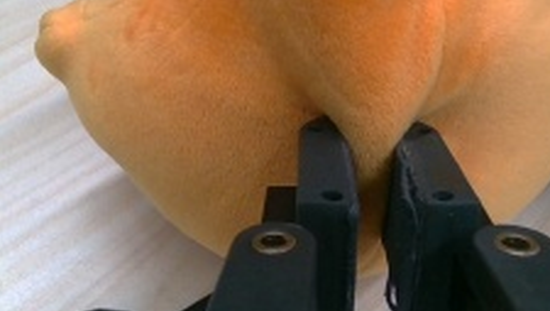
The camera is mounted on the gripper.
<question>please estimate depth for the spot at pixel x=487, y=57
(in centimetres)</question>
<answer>Its depth is about 10.1 cm.</answer>
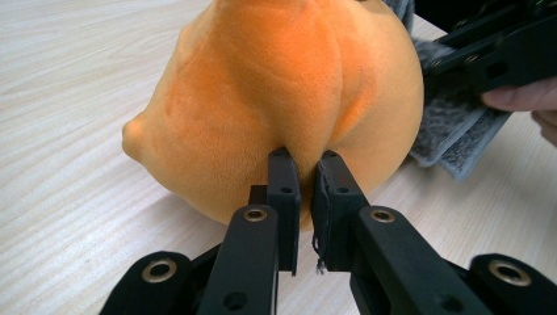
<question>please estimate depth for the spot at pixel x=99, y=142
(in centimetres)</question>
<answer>Its depth is about 18.5 cm.</answer>
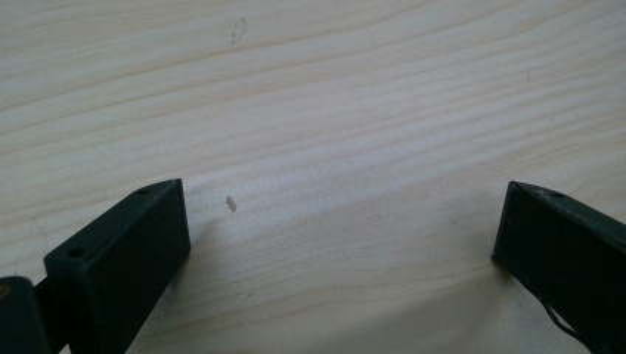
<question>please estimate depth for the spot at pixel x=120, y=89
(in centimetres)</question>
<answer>Its depth is about 12.8 cm.</answer>
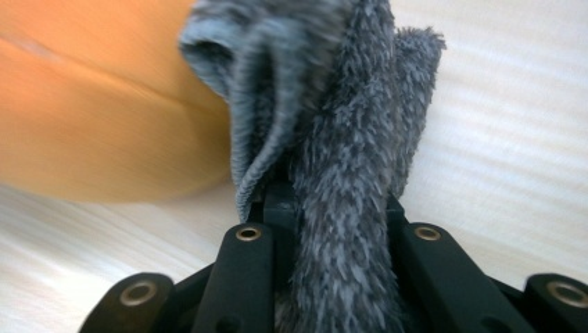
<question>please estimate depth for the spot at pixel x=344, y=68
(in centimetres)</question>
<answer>Its depth is about 7.9 cm.</answer>
